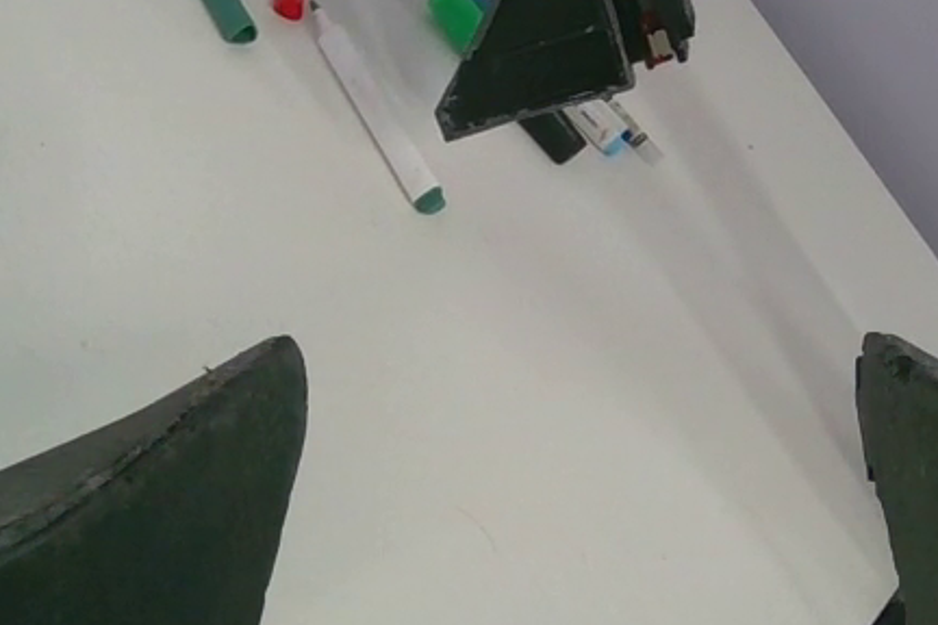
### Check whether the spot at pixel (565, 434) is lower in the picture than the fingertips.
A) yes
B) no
A

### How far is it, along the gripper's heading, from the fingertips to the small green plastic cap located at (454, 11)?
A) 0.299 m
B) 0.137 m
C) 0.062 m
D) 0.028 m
A

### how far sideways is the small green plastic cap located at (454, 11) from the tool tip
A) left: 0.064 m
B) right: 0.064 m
A

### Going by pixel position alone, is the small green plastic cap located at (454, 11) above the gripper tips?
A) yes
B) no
A

